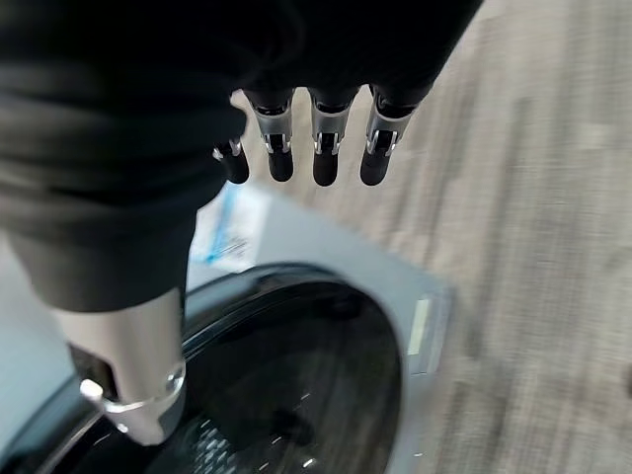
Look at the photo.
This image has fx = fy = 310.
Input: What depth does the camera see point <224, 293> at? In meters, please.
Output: 0.211 meters
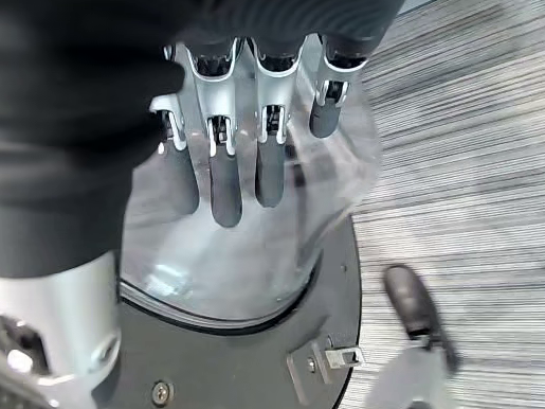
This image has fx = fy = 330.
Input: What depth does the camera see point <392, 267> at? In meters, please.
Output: 0.624 meters
